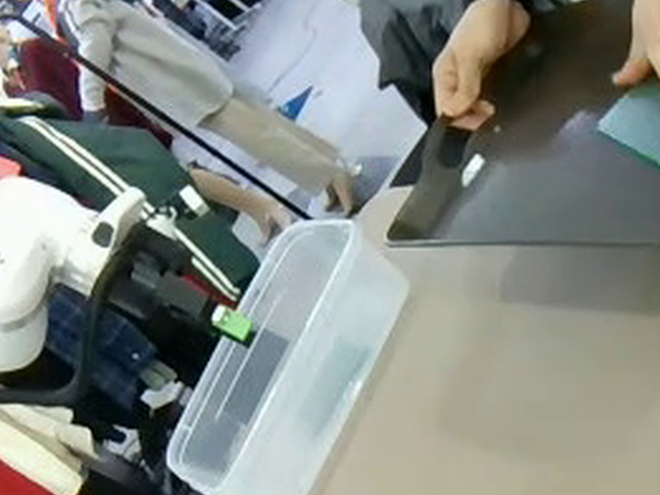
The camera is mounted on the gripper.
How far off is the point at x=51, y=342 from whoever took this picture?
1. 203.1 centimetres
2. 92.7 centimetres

1

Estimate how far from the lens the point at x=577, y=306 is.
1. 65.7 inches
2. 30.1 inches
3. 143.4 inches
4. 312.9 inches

2

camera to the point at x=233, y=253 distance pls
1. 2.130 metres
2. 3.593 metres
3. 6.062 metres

1

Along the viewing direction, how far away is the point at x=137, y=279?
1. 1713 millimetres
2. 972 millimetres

2

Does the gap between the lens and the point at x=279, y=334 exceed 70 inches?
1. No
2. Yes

1

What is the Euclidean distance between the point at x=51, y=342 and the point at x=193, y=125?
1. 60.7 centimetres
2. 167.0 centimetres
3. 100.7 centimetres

2

